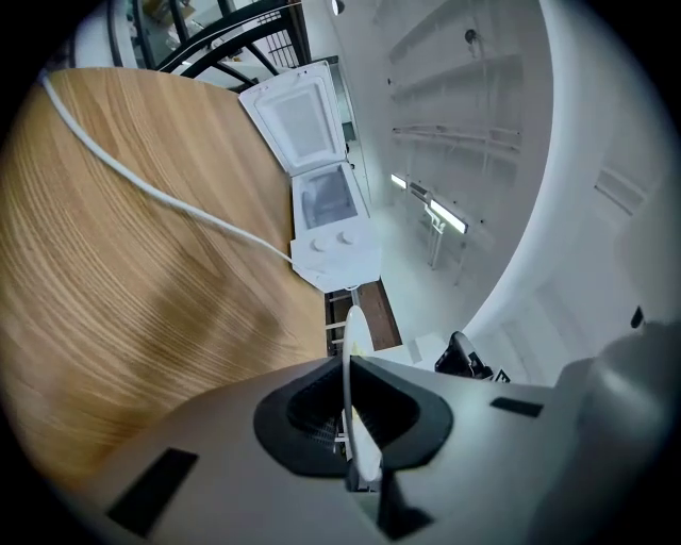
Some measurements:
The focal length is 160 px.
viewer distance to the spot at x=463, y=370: 0.29 meters
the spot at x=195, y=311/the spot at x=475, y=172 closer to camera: the spot at x=195, y=311
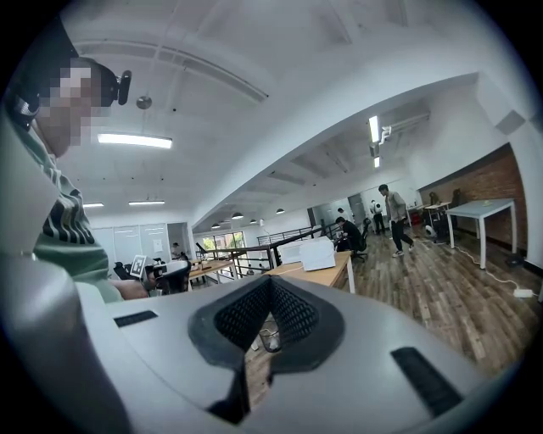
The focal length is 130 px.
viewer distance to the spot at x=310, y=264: 1.15 meters
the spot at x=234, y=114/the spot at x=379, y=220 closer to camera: the spot at x=234, y=114
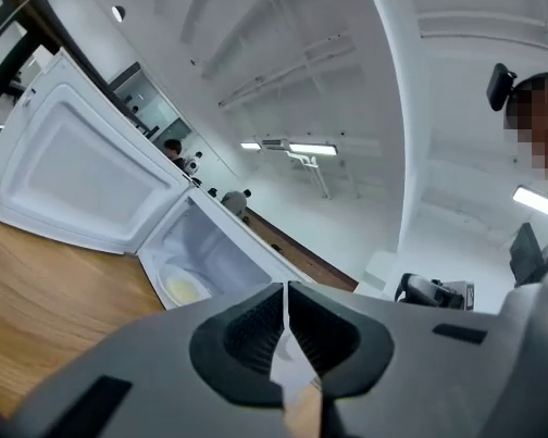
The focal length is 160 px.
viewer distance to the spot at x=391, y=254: 2.37 meters
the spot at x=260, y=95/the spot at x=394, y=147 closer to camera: the spot at x=394, y=147
